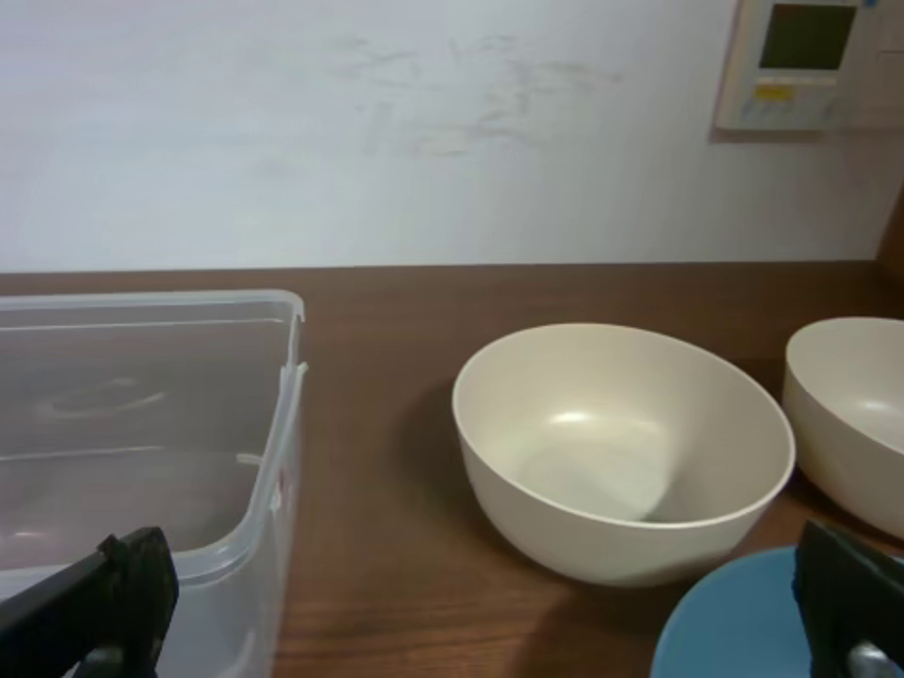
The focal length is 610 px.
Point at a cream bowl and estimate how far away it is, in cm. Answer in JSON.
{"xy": [628, 439], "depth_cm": 38.5}
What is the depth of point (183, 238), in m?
0.589
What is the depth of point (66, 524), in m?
0.312
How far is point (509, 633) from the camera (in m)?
0.269
